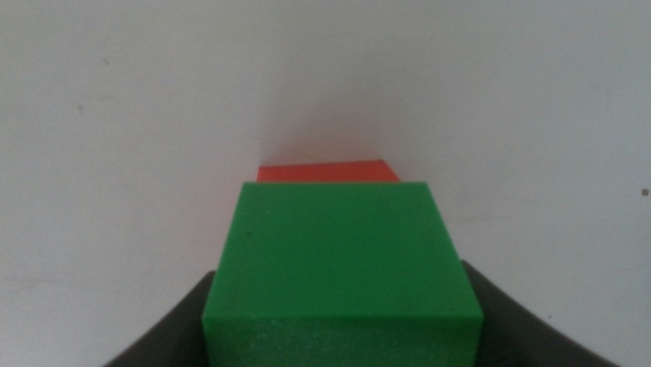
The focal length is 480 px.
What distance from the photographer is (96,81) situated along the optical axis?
0.17m

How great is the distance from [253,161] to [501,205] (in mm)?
102

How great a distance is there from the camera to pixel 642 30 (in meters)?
0.18

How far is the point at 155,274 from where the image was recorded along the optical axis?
190mm

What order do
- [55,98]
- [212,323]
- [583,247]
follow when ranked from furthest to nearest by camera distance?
[583,247], [55,98], [212,323]

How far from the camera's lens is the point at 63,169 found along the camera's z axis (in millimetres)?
178

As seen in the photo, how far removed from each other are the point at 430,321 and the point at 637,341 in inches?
7.38

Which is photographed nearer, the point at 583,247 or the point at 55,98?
the point at 55,98

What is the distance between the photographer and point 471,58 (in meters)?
0.18

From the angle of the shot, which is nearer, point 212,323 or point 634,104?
point 212,323

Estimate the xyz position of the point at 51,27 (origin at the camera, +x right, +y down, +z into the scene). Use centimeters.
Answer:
(-9.4, -5.3, 16.6)

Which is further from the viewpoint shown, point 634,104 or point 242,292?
point 634,104

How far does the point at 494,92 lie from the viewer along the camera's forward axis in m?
0.18

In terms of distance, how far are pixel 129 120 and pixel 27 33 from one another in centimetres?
4.3

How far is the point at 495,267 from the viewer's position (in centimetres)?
20.1

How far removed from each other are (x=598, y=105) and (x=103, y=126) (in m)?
0.19

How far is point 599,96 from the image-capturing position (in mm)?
187

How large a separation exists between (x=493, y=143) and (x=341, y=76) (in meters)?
0.07

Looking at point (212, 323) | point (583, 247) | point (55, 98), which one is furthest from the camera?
point (583, 247)

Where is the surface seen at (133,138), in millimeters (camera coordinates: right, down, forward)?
(-70, -16, 177)

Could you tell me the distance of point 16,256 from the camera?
0.18 meters

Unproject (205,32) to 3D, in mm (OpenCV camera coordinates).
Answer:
(-42, -54, 170)
